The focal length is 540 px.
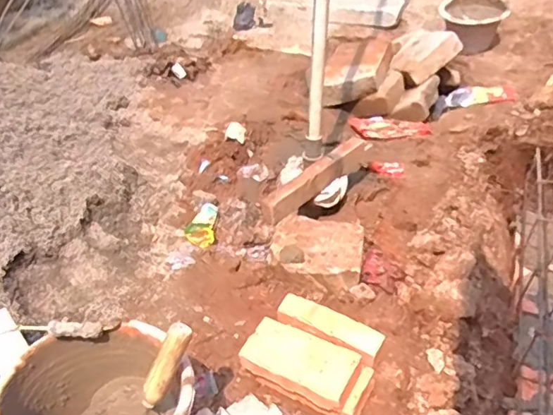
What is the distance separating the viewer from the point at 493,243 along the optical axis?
1.404 meters

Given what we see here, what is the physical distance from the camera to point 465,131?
1653 millimetres

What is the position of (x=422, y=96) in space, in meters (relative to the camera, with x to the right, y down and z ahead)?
(0.456, -0.352, 1.799)

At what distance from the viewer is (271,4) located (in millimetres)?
2307

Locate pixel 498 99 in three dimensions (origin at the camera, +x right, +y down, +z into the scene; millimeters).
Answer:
(673, -329, 1776)

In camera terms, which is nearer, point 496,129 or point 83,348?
point 83,348

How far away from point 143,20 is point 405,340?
1.684 metres

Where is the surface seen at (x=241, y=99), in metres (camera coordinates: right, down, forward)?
(-0.119, -0.351, 1.767)

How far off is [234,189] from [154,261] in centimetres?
33.0

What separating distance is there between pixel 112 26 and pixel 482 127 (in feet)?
4.666

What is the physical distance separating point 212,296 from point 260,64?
3.761 feet

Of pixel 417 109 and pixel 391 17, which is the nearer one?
pixel 417 109

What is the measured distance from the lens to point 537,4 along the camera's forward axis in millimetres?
2224

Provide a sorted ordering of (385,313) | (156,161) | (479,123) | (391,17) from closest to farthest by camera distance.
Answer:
(385,313), (156,161), (479,123), (391,17)

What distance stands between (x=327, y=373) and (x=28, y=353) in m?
0.473

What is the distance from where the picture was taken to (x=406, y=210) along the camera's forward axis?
136.0cm

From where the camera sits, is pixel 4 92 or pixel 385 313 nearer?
pixel 385 313

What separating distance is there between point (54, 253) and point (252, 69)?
1157 mm

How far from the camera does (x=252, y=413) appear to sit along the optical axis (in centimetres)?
89.4

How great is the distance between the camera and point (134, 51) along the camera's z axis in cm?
200.0

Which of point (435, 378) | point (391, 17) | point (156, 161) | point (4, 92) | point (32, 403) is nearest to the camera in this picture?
point (32, 403)

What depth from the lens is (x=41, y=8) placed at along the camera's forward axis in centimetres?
208.0

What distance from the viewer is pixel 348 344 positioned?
94.4cm
